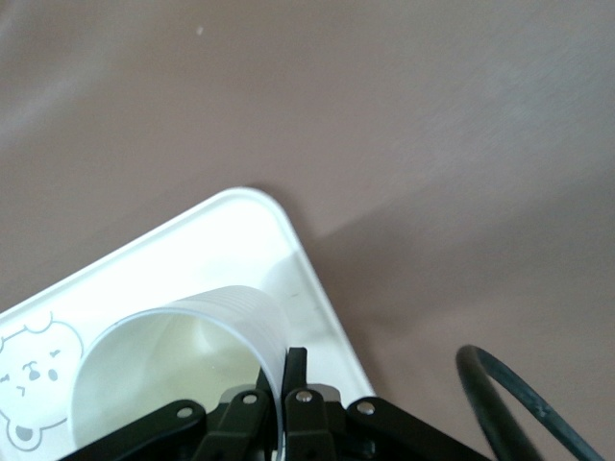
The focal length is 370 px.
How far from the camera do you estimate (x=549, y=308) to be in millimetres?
217

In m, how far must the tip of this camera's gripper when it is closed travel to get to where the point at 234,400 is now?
0.048

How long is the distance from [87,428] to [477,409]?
0.430 ft

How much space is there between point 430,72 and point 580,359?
19.1 centimetres

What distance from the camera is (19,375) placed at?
287mm

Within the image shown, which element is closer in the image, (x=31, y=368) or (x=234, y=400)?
(x=234, y=400)

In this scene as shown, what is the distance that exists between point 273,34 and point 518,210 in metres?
0.186

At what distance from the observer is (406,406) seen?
237 millimetres

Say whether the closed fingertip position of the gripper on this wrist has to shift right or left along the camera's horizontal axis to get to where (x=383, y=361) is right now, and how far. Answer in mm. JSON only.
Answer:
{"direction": "right", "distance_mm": 58}

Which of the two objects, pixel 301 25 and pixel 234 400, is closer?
pixel 234 400

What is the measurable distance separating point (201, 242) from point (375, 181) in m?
0.120

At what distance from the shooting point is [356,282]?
237 mm

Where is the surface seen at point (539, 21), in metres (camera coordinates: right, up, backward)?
(0.130, 0.119, -0.208)

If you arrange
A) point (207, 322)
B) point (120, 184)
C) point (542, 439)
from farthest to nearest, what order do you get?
point (120, 184) → point (542, 439) → point (207, 322)

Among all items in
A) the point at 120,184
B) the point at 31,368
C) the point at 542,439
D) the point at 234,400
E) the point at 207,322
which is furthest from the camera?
the point at 31,368

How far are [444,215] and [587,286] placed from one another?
9.0 cm

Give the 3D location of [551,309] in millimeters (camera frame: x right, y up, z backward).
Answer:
(142, -46, -217)

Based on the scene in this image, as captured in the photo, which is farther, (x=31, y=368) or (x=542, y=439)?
(x=31, y=368)

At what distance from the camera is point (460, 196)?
0.729 feet

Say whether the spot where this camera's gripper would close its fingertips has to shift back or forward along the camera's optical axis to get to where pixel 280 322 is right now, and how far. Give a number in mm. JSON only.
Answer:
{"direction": "forward", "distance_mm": 54}

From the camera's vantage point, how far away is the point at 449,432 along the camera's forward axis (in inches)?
9.17

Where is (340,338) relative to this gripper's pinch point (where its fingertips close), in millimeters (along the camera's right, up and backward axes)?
(30, -7, -69)

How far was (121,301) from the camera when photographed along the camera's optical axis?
0.868ft

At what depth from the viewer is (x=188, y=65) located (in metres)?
0.247

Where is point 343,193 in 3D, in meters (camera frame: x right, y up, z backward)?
(0.021, 0.024, -0.235)

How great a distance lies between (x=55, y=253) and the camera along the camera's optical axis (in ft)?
0.905

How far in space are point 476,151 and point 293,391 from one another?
0.174m
